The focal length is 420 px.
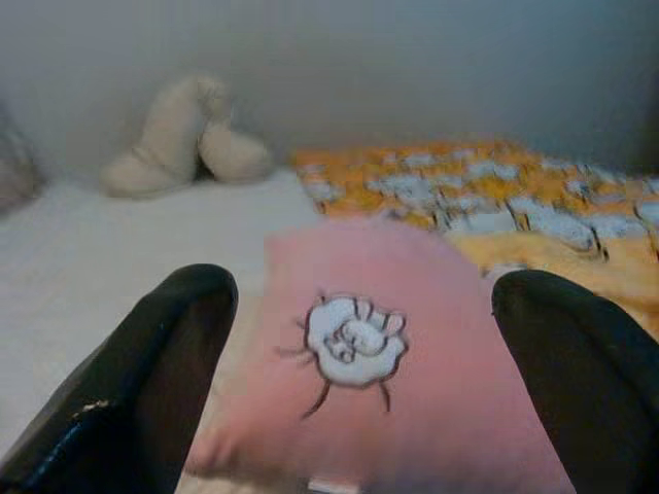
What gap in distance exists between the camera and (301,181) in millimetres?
1269

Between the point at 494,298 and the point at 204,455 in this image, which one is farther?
the point at 204,455

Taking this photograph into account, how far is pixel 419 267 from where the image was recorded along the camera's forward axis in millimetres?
382

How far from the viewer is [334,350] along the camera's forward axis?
27.9 centimetres

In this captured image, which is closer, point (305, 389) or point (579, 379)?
point (579, 379)

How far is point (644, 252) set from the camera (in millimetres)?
611

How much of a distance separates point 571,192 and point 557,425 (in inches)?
41.22

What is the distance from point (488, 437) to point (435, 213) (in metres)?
0.681

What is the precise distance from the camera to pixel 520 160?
4.317 ft

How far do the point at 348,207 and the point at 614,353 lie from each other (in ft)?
3.040

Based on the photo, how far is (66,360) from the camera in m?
0.523

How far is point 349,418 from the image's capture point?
24.8 cm

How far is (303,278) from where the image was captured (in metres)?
0.368

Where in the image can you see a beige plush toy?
(186,138)

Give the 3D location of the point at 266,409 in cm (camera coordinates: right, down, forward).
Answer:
(-4.1, 9.6, 24.7)

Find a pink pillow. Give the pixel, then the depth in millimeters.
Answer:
(380, 361), 275 millimeters

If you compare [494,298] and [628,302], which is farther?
[628,302]

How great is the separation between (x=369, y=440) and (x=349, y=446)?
0.012m

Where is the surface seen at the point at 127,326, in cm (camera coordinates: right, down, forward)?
(-3.5, 1.3, 7.0)
